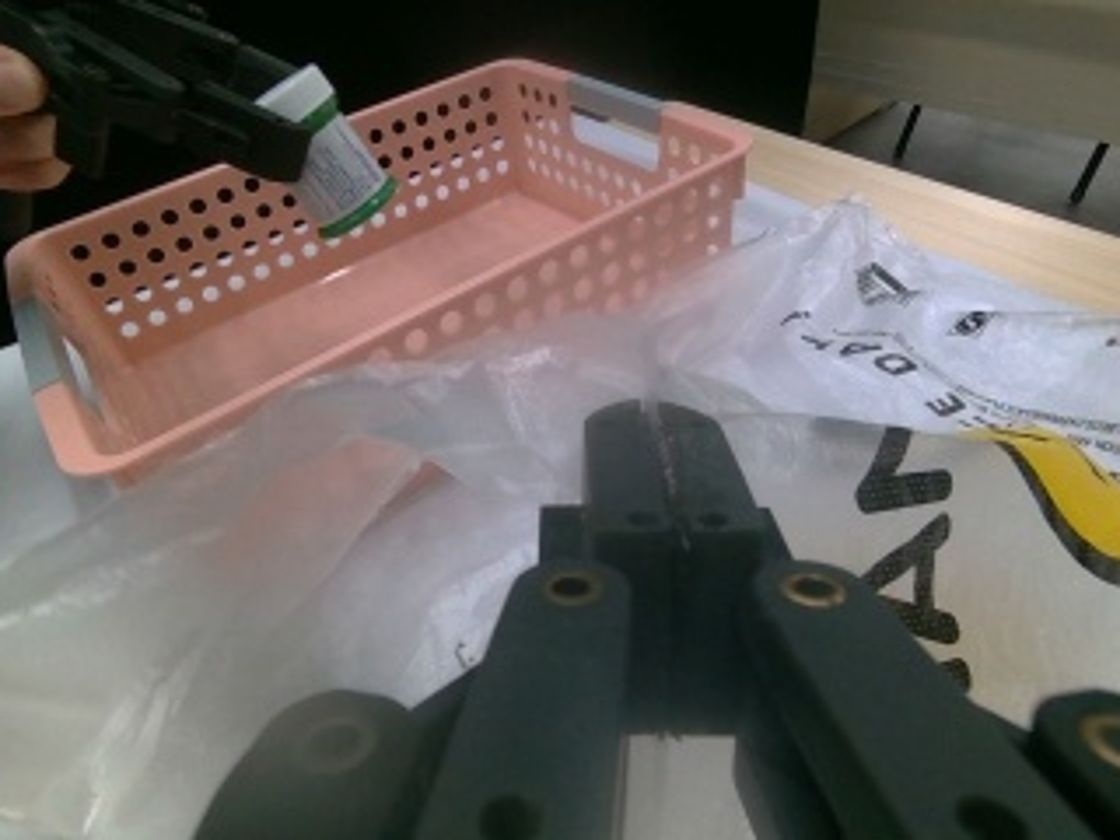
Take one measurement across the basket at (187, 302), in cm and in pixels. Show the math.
Actual size ≈ 30.3 cm
Edges: (28, 373), (733, 123)
Size in the image = √((733 − 28)² + (373 − 123)²) = 748 px
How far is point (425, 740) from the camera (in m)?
0.06
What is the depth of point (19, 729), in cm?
23.0
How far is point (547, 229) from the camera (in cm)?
46.3
